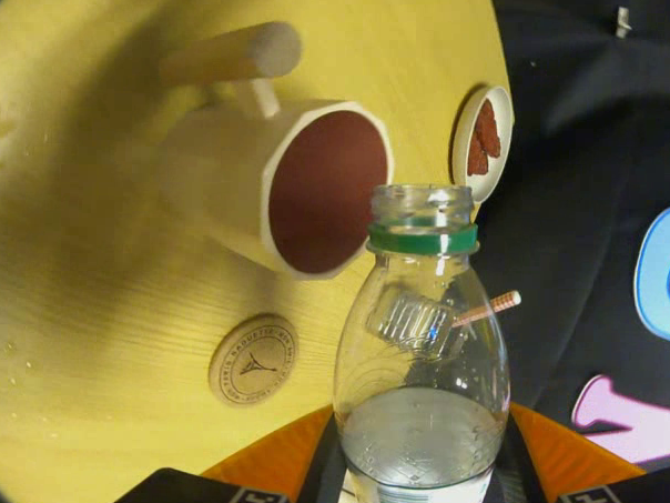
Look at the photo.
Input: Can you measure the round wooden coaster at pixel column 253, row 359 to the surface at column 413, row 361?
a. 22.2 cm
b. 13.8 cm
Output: a
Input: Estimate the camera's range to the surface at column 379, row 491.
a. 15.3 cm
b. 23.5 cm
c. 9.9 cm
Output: c
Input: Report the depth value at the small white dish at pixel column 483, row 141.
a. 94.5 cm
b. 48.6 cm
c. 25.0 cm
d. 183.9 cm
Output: b
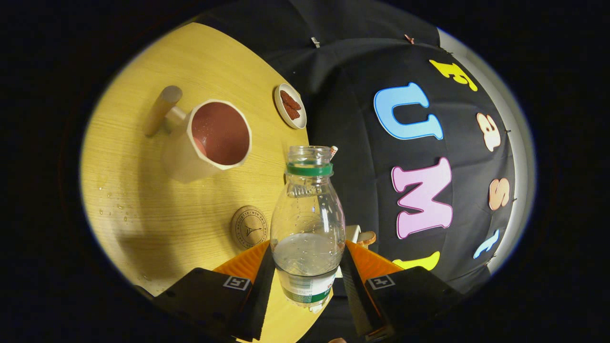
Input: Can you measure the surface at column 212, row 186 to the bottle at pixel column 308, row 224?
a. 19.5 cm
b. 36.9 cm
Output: a
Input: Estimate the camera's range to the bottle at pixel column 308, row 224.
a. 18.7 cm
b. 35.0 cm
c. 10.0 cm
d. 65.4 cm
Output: c
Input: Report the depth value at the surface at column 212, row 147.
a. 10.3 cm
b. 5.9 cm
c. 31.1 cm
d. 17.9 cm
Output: d
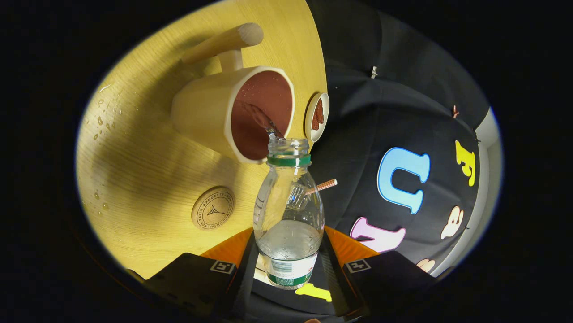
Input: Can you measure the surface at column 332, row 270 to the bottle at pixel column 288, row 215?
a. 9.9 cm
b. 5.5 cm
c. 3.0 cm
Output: b
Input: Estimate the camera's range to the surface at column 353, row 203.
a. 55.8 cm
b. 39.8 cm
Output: a
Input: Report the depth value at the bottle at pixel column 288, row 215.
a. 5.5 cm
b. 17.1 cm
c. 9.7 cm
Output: c
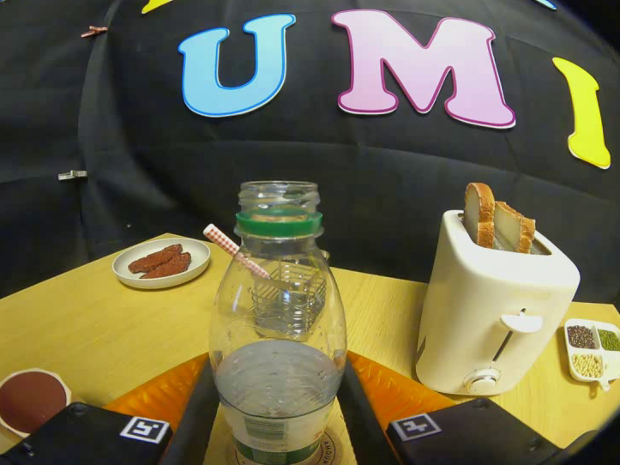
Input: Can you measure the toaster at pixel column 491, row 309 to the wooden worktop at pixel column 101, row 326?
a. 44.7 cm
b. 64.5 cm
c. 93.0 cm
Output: a
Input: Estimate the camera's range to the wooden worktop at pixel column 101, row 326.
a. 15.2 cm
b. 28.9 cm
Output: b
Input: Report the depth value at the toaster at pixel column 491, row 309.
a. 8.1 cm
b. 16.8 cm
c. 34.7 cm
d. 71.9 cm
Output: b
